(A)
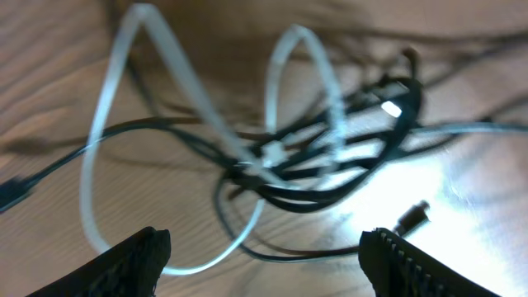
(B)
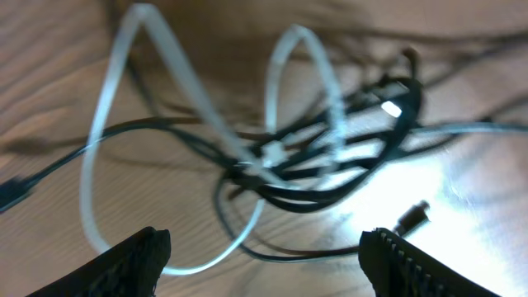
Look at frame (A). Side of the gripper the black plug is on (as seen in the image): left
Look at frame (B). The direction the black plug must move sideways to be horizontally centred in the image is right.
